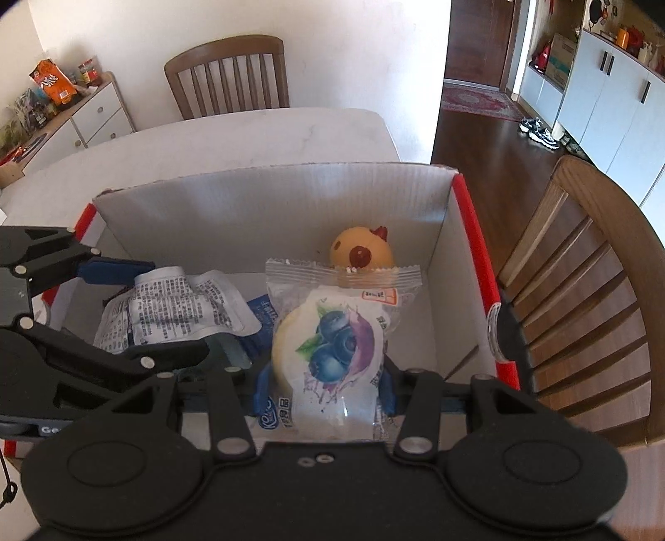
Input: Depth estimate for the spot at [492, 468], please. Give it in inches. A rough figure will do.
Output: 2 in.
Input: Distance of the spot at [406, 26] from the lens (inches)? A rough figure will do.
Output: 29 in.
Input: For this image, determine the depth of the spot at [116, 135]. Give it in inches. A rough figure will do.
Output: 37 in.
